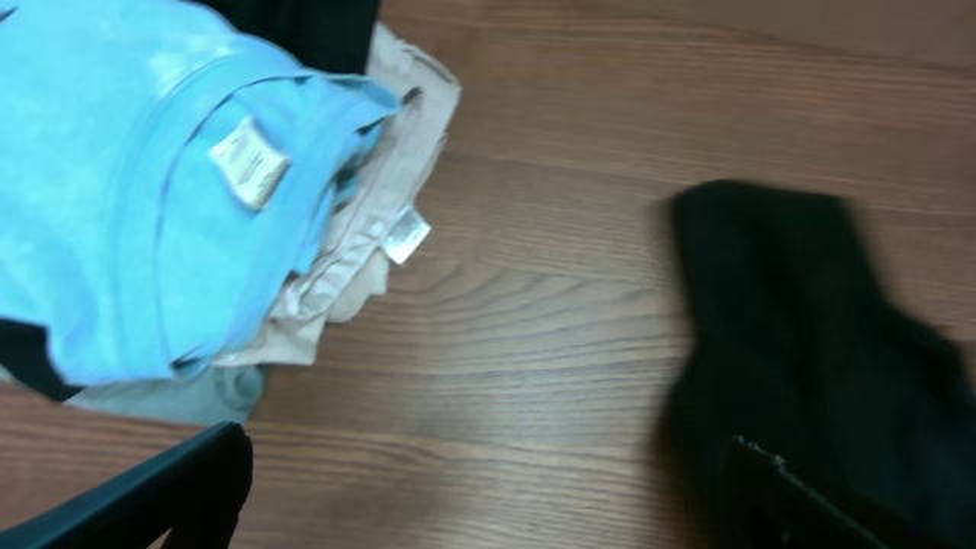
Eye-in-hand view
With respect to the gripper tips, the lateral displacement of the black fabric at [825, 378] is 0.237 metres right.
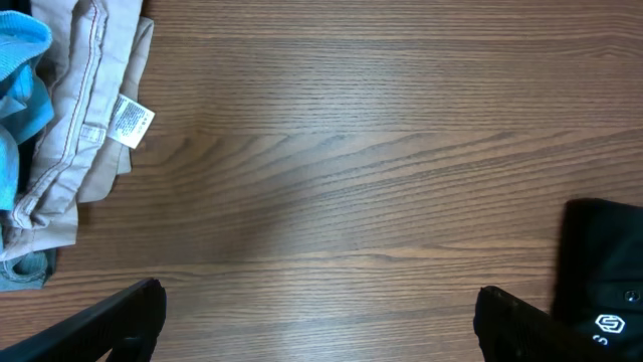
With respect to the gripper tips, the lateral displacement of the logo at [610, 323] is 0.299 metres right.
